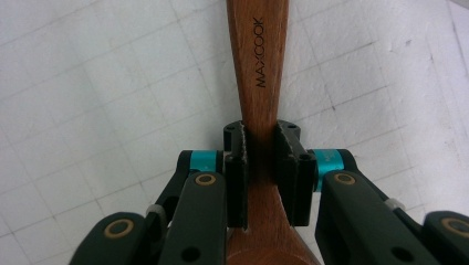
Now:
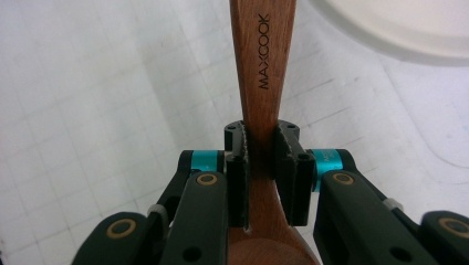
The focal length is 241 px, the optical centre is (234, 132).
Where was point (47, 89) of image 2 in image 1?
out of view
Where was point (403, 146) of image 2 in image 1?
[456, 139]
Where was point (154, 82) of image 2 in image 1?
[111, 35]
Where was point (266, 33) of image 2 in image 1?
moved
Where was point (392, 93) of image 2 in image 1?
[456, 65]
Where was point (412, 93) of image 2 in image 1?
out of view
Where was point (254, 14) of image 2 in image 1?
moved
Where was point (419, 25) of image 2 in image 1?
out of view
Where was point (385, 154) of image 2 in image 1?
[430, 149]
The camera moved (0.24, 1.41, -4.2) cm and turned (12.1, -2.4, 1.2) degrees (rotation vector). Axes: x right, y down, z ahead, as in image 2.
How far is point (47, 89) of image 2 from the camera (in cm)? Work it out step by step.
Match in image 1: out of view, so can't triangulate
Estimated depth ≈ 15.7 cm
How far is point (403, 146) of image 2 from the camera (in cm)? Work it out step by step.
Match in image 1: (456, 139)
Lens distortion: small
Without the rotation = (456, 139) rotated by (-12.1, 2.4, -1.2) degrees = (483, 187)
Parallax in x = 483 − 403 = 80 px
Pixels from centre = 483 − 234 = 249 px
Depth = (focal length × move right − pixels from centre × move ahead) / parallax = (241 × 0.24 − 249 × (-4.2)) / 80 = (57.84 − (-1045.8)) / 80 = 1103.64 / 80 = 13.8 cm
